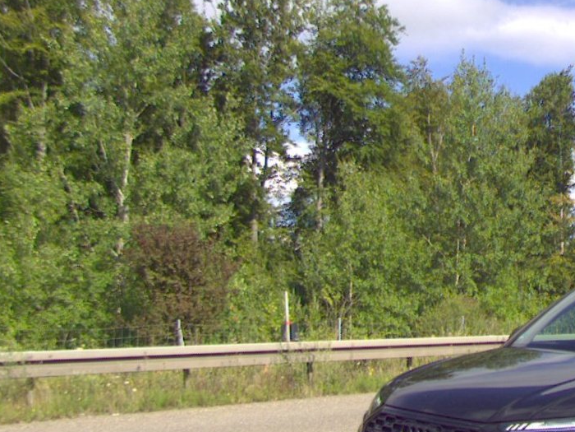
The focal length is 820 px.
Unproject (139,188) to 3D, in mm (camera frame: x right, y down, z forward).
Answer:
(-3863, -682, 23068)

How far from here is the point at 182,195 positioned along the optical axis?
74.8 feet

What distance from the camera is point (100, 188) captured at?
22.5 m

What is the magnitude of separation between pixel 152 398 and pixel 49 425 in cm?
175

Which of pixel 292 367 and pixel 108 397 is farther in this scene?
pixel 292 367

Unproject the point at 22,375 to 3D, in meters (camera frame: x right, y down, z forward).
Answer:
(-3.03, 1.82, 10.10)

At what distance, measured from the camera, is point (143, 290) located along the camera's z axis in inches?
787

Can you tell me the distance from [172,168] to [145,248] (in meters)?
4.63

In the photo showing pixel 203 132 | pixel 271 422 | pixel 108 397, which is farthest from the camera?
pixel 203 132

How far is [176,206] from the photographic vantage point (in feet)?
78.0

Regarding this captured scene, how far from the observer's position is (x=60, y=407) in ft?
32.9

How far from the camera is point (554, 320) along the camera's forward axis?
562 centimetres

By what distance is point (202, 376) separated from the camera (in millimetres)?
11363

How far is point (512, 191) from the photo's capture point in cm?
2935

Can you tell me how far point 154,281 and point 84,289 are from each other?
5.04 m

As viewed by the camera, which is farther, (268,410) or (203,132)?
(203,132)

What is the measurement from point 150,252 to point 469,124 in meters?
13.6

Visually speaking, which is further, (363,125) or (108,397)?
(363,125)

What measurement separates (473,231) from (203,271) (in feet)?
38.2

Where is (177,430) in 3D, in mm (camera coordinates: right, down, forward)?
(-1115, 2157, 8663)

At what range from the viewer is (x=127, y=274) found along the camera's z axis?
22267mm

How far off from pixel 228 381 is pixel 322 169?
49852mm

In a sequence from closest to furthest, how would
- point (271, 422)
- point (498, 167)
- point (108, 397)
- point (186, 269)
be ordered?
point (271, 422), point (108, 397), point (186, 269), point (498, 167)
